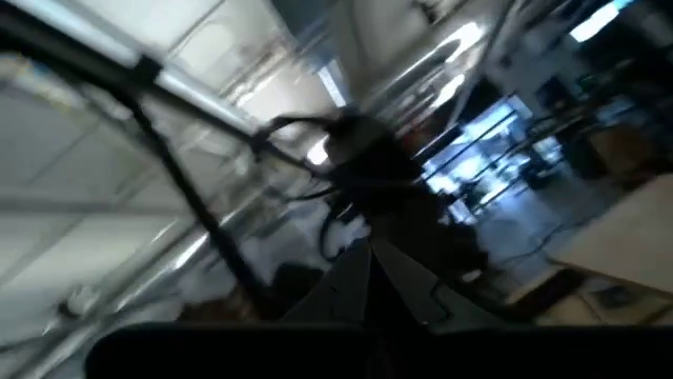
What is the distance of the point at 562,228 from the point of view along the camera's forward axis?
125.06 inches

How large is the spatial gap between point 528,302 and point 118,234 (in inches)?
104.58

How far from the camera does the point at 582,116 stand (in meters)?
3.155

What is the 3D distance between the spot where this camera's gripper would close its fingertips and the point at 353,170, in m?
0.169

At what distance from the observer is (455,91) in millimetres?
3874

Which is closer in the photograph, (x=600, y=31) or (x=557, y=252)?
(x=557, y=252)

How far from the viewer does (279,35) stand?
1932 mm

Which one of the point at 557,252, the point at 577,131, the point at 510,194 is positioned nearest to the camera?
the point at 557,252

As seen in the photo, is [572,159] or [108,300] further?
[572,159]

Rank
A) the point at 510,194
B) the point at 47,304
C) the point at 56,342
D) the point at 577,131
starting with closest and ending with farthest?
the point at 47,304, the point at 56,342, the point at 577,131, the point at 510,194

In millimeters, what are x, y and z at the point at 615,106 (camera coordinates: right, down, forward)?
(2384, -728, 2886)

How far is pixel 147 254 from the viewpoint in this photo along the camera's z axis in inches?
121.12

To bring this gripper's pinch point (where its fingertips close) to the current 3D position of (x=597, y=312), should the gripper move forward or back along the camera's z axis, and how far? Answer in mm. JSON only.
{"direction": "forward", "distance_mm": 444}

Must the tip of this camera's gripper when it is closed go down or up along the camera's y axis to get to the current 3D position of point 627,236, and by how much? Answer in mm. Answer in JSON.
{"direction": "down", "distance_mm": 31}

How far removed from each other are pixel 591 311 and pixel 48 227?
8.488ft

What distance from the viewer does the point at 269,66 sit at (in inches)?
81.01

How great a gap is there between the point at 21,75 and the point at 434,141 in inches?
140.95

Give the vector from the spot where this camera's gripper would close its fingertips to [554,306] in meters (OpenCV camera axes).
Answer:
(0.416, 0.207, 0.553)

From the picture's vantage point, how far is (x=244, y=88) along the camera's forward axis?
6.856 feet

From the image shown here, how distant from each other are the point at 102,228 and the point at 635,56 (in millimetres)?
4276

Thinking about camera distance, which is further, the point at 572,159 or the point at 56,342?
the point at 572,159

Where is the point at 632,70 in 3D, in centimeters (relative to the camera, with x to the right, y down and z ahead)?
(238.2, -98.3, 272.0)

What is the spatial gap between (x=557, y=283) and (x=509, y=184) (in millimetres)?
3276

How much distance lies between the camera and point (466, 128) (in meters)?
3.842

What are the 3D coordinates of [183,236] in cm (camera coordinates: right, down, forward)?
(-142.6, 41.2, 314.1)

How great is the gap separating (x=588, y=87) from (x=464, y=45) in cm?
118.6

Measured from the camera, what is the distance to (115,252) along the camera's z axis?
259.8cm
